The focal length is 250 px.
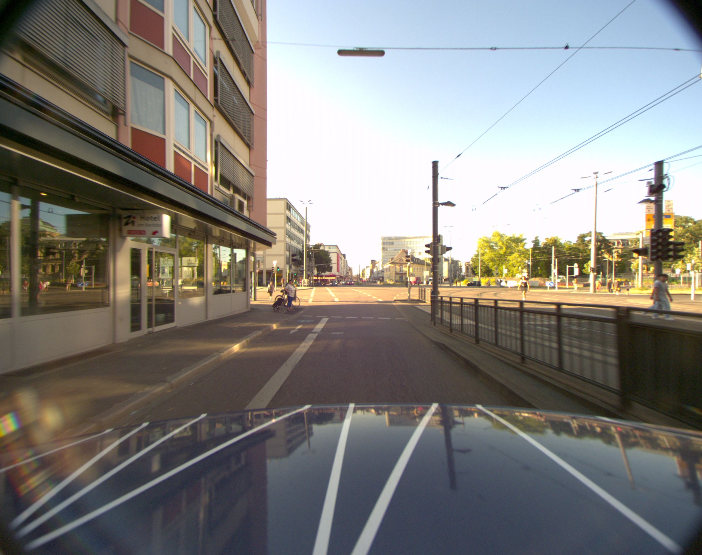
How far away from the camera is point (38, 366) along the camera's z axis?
4103 mm

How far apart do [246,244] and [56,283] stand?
18.1 ft

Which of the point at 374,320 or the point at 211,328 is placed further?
the point at 374,320

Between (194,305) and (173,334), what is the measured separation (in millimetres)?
1240

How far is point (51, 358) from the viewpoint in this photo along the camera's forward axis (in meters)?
4.29

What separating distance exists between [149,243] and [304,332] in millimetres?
4743

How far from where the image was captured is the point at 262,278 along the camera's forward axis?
56802 millimetres

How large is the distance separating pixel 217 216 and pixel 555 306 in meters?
18.3

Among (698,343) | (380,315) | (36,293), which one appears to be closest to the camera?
(36,293)

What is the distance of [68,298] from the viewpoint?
16.4 feet

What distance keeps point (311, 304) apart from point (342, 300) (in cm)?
319

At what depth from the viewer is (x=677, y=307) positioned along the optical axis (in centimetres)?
1667

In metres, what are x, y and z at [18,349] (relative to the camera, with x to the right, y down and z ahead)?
(-5.23, 1.07, 3.86)

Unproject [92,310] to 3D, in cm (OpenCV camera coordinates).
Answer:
(-548, 65, 520)

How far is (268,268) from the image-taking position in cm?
5497

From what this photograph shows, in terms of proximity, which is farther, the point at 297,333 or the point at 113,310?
the point at 297,333

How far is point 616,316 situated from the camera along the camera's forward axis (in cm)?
1138

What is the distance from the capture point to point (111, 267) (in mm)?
5276

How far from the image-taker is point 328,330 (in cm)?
841

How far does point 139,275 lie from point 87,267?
94cm

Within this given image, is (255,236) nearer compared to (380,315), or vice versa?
(255,236)

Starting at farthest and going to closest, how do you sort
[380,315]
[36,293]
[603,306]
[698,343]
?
[603,306], [380,315], [698,343], [36,293]

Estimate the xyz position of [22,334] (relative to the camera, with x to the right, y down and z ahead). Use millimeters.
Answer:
(-5249, 856, 3921)
